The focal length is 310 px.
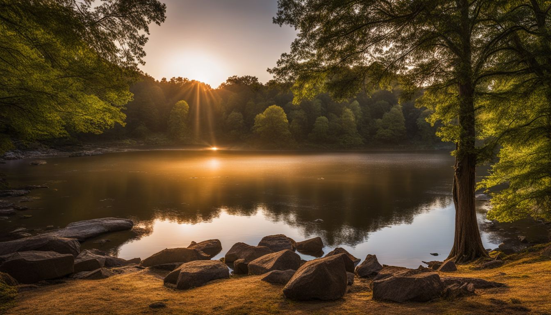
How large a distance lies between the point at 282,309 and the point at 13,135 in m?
22.4

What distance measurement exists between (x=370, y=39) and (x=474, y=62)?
11.9 ft

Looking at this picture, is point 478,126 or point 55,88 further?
point 55,88

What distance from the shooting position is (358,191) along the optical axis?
2912 cm

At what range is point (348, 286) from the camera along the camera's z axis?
23.3ft

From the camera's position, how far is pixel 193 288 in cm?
701

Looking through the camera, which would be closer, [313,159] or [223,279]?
[223,279]

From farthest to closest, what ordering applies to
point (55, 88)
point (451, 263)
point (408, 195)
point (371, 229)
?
1. point (408, 195)
2. point (371, 229)
3. point (55, 88)
4. point (451, 263)

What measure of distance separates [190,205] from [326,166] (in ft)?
103

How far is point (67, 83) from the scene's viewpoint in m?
13.8

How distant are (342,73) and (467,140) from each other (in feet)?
16.6

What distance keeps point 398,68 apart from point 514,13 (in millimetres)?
3655

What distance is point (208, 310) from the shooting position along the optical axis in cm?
538

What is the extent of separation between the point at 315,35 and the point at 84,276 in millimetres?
10244

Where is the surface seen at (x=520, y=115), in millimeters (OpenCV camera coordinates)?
(8558, -1454, 10672)

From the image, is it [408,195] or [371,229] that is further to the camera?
[408,195]

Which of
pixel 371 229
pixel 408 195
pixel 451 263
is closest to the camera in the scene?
pixel 451 263

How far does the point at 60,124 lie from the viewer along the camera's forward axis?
55.5 ft

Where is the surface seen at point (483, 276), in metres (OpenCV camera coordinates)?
(5.06, 2.89, 7.41)

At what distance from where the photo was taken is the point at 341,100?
12711mm

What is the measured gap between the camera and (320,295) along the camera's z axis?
5863 millimetres

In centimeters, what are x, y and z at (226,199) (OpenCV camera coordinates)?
(-414, 355, 2605)

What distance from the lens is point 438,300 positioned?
17.9ft
